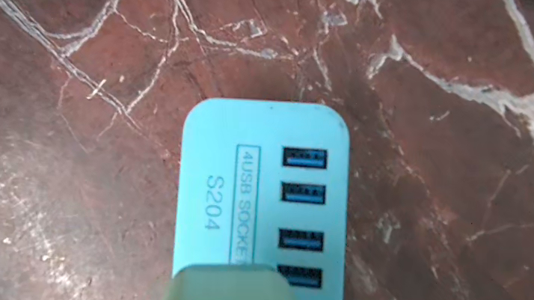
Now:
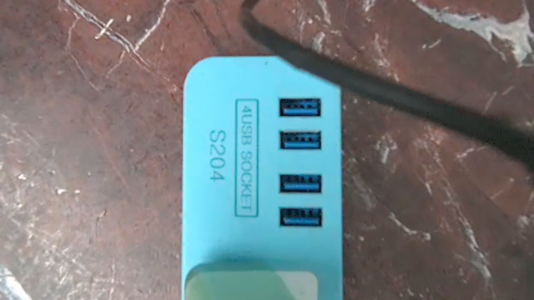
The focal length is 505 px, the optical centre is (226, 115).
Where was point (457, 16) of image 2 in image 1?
[467, 86]
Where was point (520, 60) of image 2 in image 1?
out of view
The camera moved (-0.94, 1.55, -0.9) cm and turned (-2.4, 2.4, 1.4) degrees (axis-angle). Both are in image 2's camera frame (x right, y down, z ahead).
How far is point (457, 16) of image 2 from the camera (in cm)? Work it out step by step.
Same point in image 1: (467, 86)
Lens distortion: small, but non-square pixels can throw off triangulation
Depth ≈ 18.3 cm
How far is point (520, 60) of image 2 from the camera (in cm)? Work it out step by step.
Same point in image 1: out of view, so can't triangulate
Depth ≈ 18.0 cm
